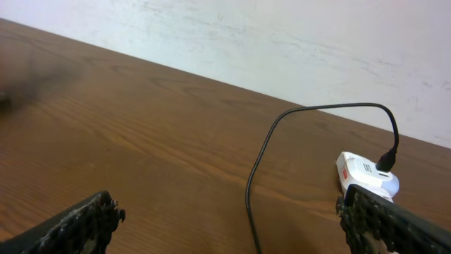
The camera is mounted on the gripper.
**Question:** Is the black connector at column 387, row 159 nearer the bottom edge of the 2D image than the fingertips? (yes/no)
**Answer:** No.

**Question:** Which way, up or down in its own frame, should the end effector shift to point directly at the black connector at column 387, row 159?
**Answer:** Down.

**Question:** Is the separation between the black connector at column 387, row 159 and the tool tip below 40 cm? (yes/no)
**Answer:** Yes.

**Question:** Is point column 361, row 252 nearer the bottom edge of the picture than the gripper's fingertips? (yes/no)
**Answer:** Yes.

